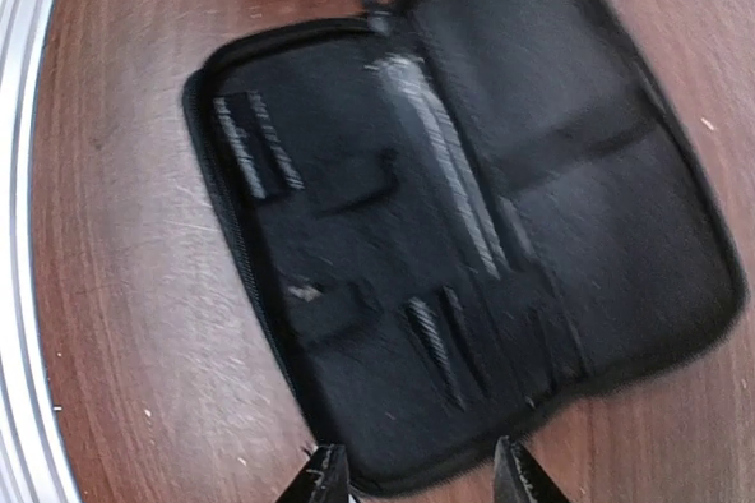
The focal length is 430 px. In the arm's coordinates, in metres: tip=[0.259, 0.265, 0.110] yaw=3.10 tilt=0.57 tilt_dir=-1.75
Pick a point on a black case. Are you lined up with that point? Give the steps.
Black case: at (477, 236)
Going straight down, the gripper lands at: (404, 391)
Error right in the image ≈ 0.033 m
Error up in the image ≈ 0.066 m
Image right, in the arm's axes = (cos(yaw), sin(yaw)) = (cos(3.10), sin(3.10)) = (-0.999, 0.042)
Image up, in the arm's axes = (-sin(yaw), cos(yaw)) = (-0.042, -0.999)
Move = error right · image right + error up · image up = 0.033 · (-0.999, 0.042) + 0.066 · (-0.042, -0.999) = (-0.036, -0.065) m
Target = tip + move = (0.259, 0.265) + (-0.036, -0.065) = (0.223, 0.200) m
Length of the move = √((-0.036)² + (-0.065)²) = 0.074 m
Lined up (within 0.02 m)? 0.074 ≥ 0.02, so no
